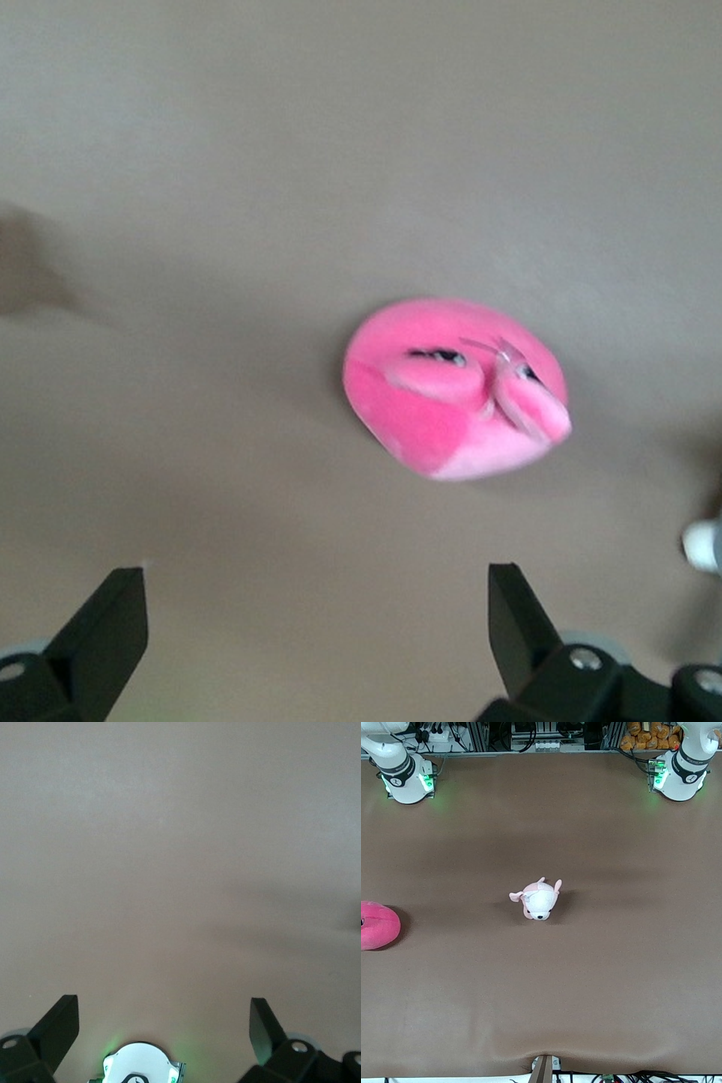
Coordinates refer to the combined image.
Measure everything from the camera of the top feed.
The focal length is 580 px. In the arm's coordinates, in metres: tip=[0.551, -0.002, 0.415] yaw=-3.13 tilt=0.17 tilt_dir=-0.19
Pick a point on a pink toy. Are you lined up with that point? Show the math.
Pink toy: at (459, 387)
Where the gripper would land: (400, 410)
Offset right in the image ≈ 0.043 m
Offset up in the image ≈ 0.023 m
Image right, in the arm's axes = (cos(yaw), sin(yaw)) = (cos(-3.13), sin(-3.13)) = (-1.000, -0.012)
Image up, in the arm's axes = (-sin(yaw), cos(yaw)) = (0.012, -1.000)
Move = offset right * image right + offset up * image up = 0.043 * (-1.000, -0.012) + 0.023 * (0.012, -1.000) = (-0.043, -0.024) m
Goal = tip + move = (0.551, -0.002) + (-0.043, -0.024) = (0.508, -0.026) m
Distance to move = sqrt((-0.043)^2 + (-0.024)^2) = 0.049 m
Lined up (within 0.02 m)? 0.049 >= 0.02, so no
